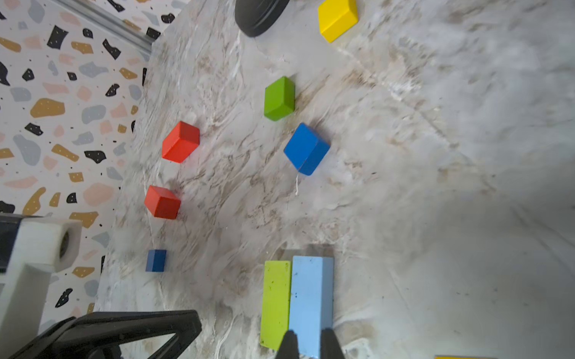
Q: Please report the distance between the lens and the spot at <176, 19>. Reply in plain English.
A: 63.5 cm.
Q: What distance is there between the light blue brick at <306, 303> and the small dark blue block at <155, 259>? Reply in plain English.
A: Straight line: 29.9 cm.
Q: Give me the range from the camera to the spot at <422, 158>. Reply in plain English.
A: Close to 15.3 cm.
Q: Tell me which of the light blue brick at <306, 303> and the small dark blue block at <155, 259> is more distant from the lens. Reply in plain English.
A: I think the small dark blue block.
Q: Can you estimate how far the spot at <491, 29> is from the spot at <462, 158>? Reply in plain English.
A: About 7.2 cm, straight-line.
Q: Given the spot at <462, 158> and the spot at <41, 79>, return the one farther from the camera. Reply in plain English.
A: The spot at <41, 79> is the more distant one.
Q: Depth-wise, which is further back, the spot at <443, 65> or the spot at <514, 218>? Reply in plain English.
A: The spot at <443, 65> is the farther one.
